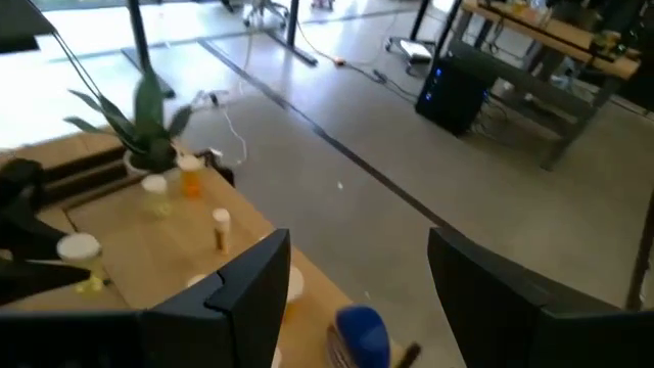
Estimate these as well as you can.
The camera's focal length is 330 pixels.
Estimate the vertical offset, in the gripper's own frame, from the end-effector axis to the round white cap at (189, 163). Down 7.5 cm.
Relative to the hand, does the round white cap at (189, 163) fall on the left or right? Left.
